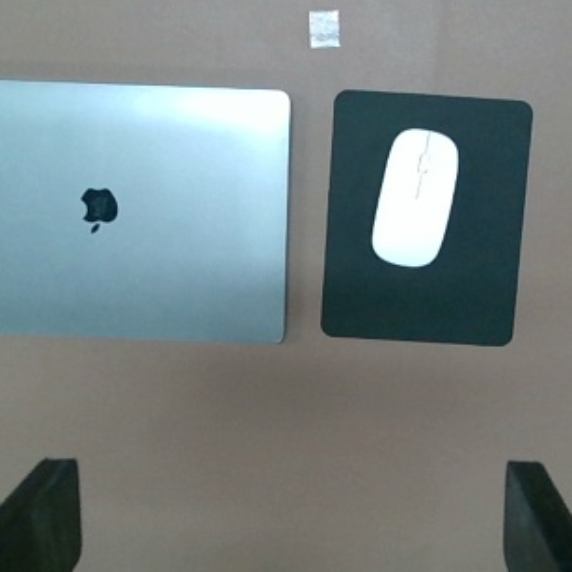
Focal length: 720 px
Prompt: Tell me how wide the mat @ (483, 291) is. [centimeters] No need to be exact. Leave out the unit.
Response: 16

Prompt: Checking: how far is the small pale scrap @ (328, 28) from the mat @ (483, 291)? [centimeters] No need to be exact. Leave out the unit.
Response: 25

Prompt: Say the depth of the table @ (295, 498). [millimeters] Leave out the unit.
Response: 634

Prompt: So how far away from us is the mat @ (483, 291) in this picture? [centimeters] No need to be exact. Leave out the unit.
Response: 61

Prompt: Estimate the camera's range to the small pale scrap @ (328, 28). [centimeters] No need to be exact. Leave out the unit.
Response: 59

